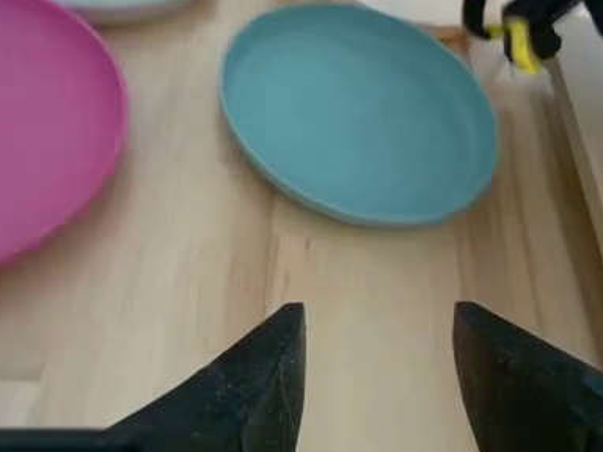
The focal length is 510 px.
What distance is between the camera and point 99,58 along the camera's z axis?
290 mm

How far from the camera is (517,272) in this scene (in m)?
0.305

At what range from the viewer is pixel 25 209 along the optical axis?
0.256m

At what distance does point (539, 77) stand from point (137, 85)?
1.035 ft

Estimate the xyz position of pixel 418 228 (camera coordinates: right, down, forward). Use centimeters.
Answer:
(7.1, 0.1, 30.5)

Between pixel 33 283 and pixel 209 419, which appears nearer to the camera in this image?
pixel 209 419

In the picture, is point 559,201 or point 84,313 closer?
point 84,313

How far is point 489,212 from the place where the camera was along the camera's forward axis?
32.4 cm

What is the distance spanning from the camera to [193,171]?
0.291 metres

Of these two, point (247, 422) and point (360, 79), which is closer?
point (247, 422)

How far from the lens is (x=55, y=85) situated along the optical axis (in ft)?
0.961

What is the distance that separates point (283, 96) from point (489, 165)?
0.463 feet

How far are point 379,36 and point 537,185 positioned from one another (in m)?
0.159

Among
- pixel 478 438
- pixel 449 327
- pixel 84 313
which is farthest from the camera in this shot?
pixel 449 327

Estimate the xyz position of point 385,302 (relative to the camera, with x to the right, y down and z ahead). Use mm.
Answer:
(46, 41, 274)

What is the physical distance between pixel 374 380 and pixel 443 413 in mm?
39

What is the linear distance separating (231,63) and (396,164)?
0.397 feet

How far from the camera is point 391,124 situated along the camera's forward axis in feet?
1.129

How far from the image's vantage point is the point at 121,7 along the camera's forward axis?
32.5 cm

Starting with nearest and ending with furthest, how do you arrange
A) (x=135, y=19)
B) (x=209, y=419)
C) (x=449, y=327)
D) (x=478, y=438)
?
(x=209, y=419) → (x=478, y=438) → (x=449, y=327) → (x=135, y=19)

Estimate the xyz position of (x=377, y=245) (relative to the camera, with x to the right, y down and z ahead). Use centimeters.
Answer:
(4.4, 1.1, 29.2)

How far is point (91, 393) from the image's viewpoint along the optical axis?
0.728 ft

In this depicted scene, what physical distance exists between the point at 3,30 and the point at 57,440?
0.329 metres
